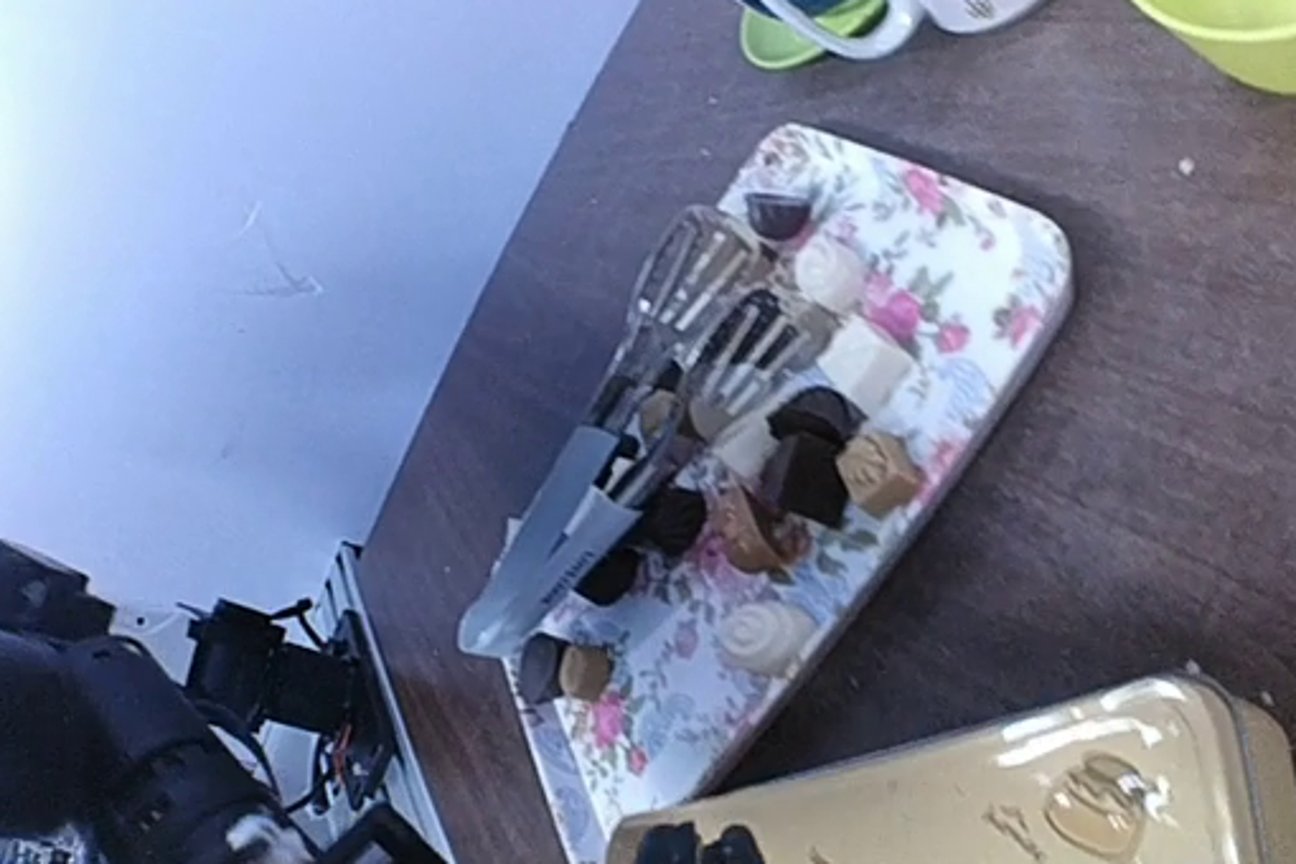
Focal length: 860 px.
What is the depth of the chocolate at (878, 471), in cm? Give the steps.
Physical size ≈ 2.2 cm
Edge pixels: (849, 489), (908, 454)
Apparent size = √((908 − 849)² + (489 − 454)²) = 69 px
Depth = focal length × physical size ÷ apparent size = 860 × 2.2 ÷ 69 = 27.4 cm
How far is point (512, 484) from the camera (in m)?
0.528
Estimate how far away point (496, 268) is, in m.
0.724
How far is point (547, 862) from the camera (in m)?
0.347
